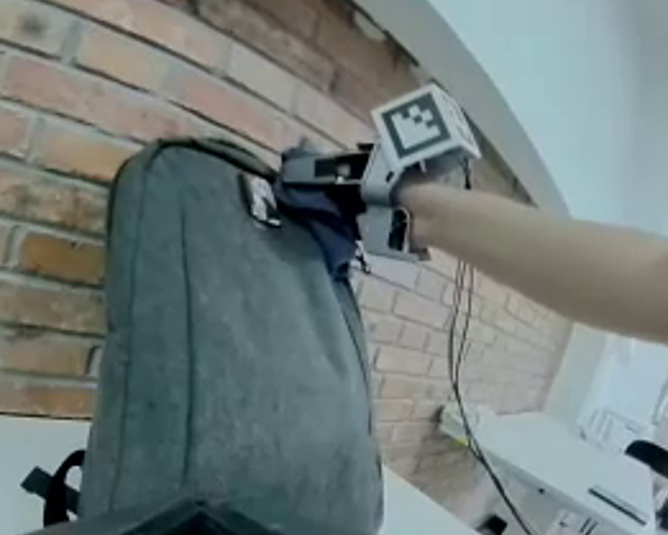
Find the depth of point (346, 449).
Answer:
The scene depth at point (346, 449) is 0.298 metres.
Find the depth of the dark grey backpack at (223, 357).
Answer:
The scene depth at the dark grey backpack at (223, 357) is 0.250 metres.
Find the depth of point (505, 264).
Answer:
The scene depth at point (505, 264) is 0.353 metres.
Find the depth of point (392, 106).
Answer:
The scene depth at point (392, 106) is 0.374 metres.
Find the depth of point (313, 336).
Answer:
The scene depth at point (313, 336) is 0.328 metres.
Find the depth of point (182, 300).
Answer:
The scene depth at point (182, 300) is 0.255 metres.
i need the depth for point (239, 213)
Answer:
The camera is separated from point (239, 213) by 0.380 metres.
